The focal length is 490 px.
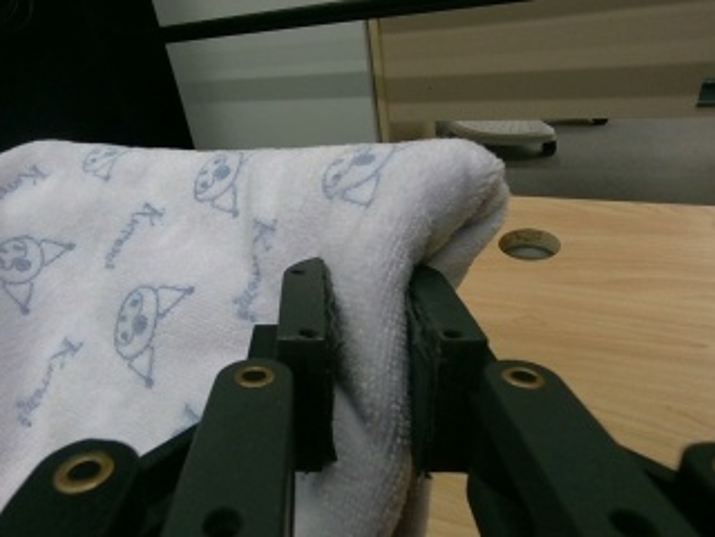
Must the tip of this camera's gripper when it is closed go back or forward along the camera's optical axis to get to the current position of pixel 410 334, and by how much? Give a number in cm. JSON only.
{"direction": "back", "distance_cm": 2.5}

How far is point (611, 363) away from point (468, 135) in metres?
1.716

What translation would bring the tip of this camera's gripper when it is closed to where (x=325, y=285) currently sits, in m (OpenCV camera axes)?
(-0.005, -0.003, -0.020)

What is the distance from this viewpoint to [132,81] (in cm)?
132.7

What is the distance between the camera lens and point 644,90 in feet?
4.084

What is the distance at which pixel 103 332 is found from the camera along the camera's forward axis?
116mm

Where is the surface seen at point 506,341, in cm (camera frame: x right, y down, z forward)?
(10.1, 5.0, 34.2)

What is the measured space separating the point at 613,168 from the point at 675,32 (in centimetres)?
59.8

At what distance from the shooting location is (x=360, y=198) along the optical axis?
3.92 inches

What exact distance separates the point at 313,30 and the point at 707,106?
3.332 feet

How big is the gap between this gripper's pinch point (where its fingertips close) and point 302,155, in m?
0.043

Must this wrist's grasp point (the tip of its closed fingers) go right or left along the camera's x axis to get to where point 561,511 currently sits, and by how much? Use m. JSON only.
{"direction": "right", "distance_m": 0.021}

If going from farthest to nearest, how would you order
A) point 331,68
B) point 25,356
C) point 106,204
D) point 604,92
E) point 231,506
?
point 331,68
point 604,92
point 106,204
point 25,356
point 231,506

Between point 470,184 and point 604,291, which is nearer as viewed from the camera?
point 470,184

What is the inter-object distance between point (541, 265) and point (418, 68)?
1135mm

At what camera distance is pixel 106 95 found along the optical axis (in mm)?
1319

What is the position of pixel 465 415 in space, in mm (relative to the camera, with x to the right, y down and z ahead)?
(17, 23, 77)

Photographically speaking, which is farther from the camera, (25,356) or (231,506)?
(25,356)

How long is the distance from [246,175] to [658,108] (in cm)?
141.0

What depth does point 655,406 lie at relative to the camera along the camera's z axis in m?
0.289

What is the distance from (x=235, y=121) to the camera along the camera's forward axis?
1.641 meters

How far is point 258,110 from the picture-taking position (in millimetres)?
1590

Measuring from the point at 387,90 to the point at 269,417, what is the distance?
150.1 cm

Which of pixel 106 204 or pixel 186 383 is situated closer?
pixel 186 383

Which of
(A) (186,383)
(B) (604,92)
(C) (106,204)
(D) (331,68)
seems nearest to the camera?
(A) (186,383)

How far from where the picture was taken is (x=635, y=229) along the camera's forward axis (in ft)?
1.410

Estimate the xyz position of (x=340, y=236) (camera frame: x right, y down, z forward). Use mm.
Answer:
(-4, -6, 97)
